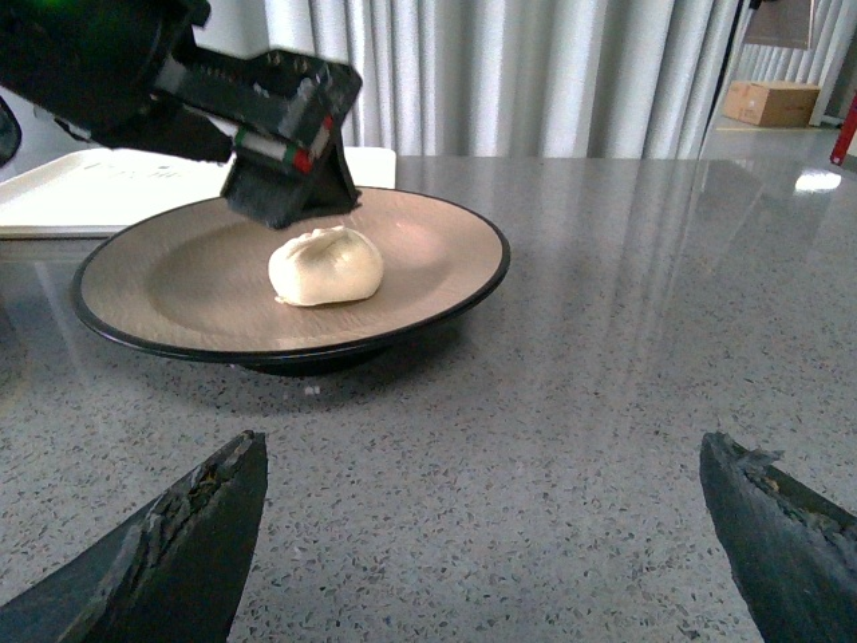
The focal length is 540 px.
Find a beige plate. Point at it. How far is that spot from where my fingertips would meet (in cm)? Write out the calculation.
Where the fingertips would meet: pixel (470, 447), depth ≈ 10.0 cm
Beige plate: pixel (177, 287), depth ≈ 28.6 cm
Forward = object depth - fingertip depth = 28.6 - 10.0 = 18.6 cm
Right of the fingertips ≈ -14.3 cm
Down from the fingertips ≈ -4.4 cm
Straight-line distance = √(forward² + right² + down²) = √(18.6² + (-14.3)² + (-4.4)²) = 23.9 cm
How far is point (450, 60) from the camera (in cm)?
64.6
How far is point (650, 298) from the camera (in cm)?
35.1
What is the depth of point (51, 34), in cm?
17.6
